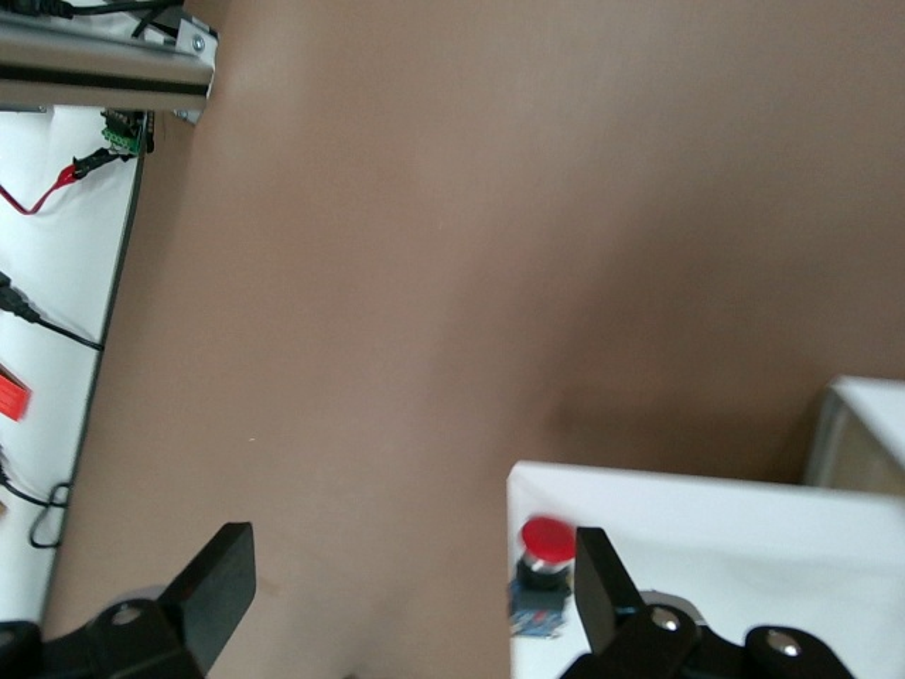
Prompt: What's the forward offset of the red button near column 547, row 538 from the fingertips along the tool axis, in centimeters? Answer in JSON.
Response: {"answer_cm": 13.9}

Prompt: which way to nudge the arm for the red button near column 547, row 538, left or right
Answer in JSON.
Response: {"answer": "right"}

